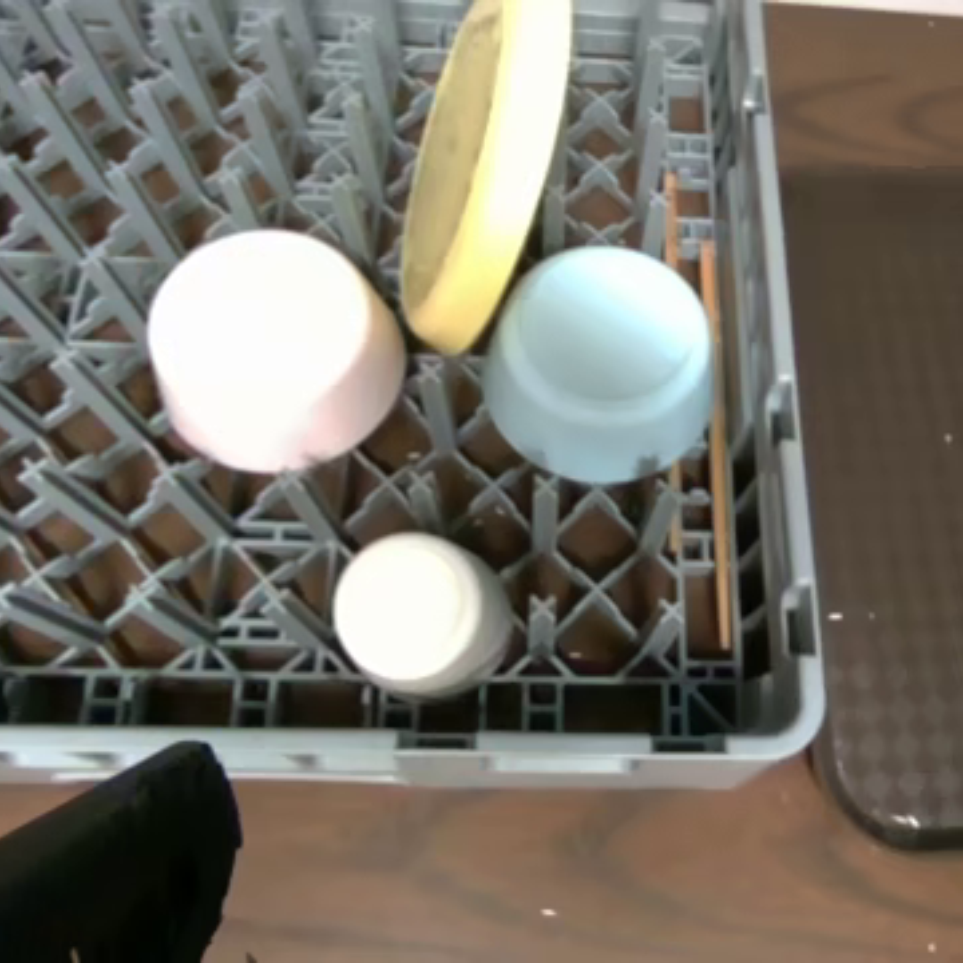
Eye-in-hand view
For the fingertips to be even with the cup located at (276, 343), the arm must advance 30 cm.
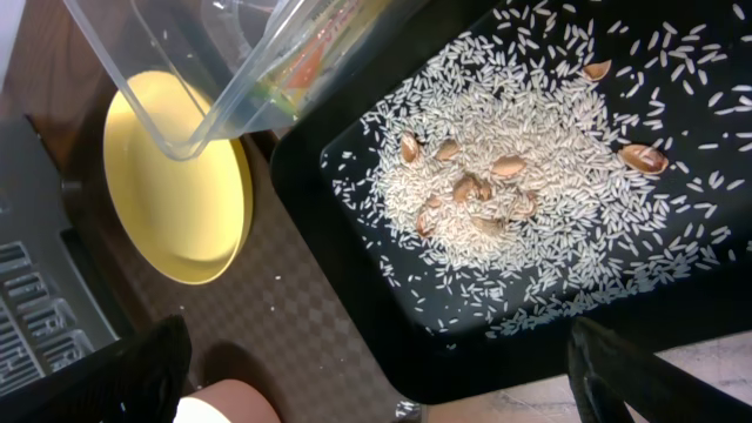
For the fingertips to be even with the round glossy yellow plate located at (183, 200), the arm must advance 25 cm.
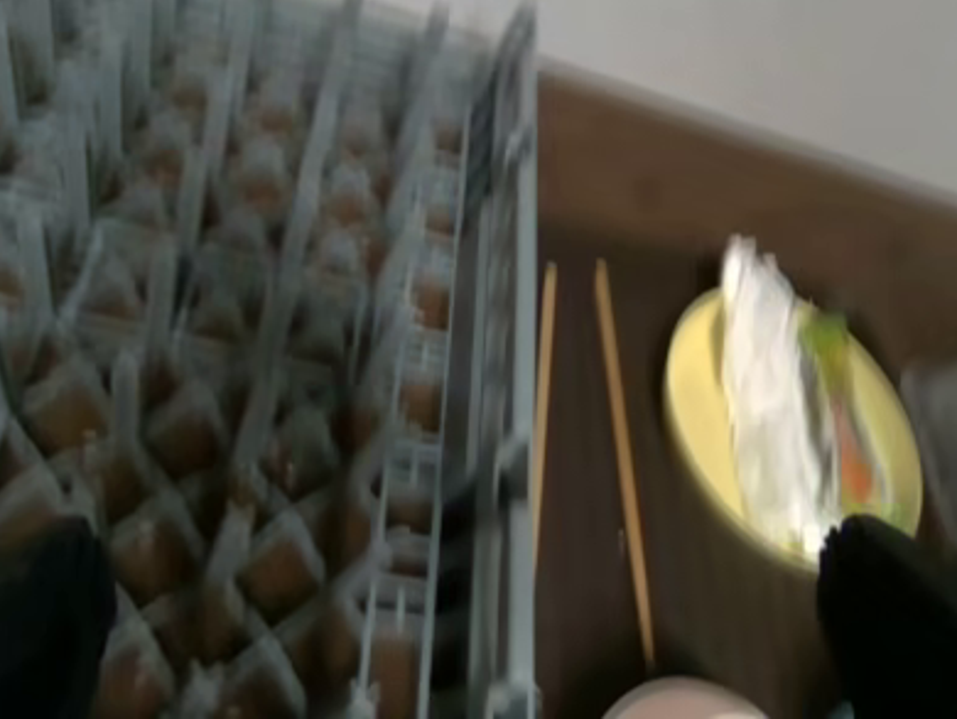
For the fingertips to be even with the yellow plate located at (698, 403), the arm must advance 34 cm.
